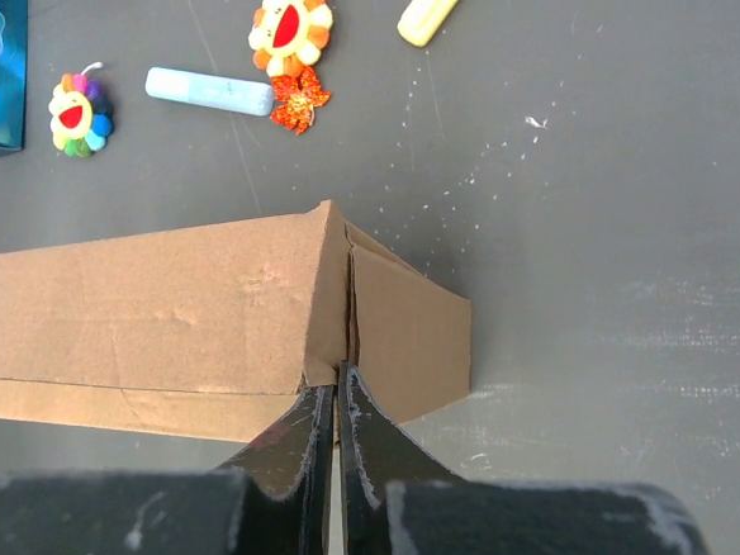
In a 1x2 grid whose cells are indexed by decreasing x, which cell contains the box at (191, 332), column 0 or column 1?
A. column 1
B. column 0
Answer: A. column 1
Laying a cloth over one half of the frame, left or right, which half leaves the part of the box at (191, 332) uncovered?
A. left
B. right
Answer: B. right
